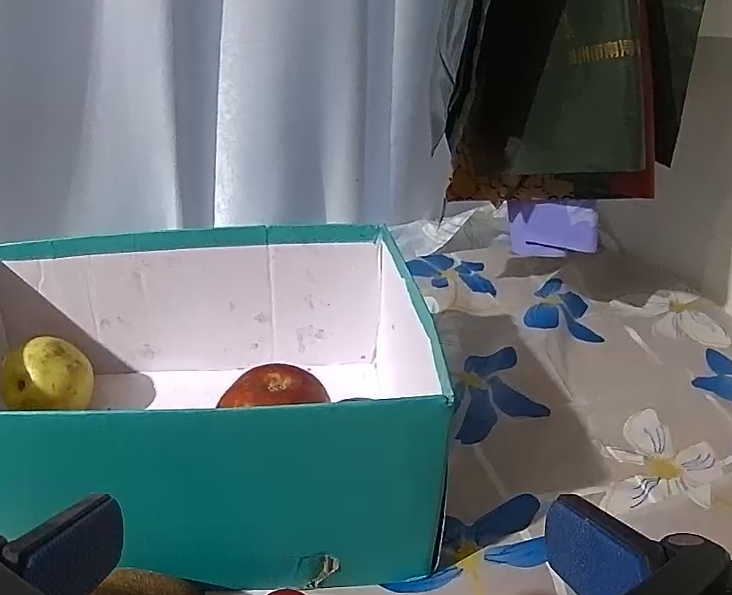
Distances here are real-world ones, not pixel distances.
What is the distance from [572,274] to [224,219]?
34.0cm

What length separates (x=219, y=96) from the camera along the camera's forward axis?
560 millimetres

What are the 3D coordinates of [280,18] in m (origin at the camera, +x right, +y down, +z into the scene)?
(-0.073, -0.248, 0.536)

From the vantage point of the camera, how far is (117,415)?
0.748 feet

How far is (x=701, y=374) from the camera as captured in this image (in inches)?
18.07

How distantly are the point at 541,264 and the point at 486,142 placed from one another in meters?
0.207

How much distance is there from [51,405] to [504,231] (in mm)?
502

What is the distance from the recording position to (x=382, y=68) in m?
0.598

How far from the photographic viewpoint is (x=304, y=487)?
253 mm

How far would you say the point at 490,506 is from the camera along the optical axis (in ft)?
1.102

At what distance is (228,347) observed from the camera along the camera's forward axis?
449 mm

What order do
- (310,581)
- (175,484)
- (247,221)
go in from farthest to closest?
(247,221), (310,581), (175,484)

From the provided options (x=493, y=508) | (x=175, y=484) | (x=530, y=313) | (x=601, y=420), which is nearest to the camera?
(x=175, y=484)

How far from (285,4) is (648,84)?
318 millimetres

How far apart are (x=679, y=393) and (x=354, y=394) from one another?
0.239 m

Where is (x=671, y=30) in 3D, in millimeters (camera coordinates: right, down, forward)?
(209, -184, 382)

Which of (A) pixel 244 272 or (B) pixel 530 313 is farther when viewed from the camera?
(B) pixel 530 313

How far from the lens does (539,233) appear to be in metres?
0.513

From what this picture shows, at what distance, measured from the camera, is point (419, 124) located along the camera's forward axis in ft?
2.091

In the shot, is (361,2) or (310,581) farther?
(361,2)

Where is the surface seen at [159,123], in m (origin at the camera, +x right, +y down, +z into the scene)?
(-0.180, -0.156, 0.542)

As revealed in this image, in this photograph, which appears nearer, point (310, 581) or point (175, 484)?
point (175, 484)

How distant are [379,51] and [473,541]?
454mm
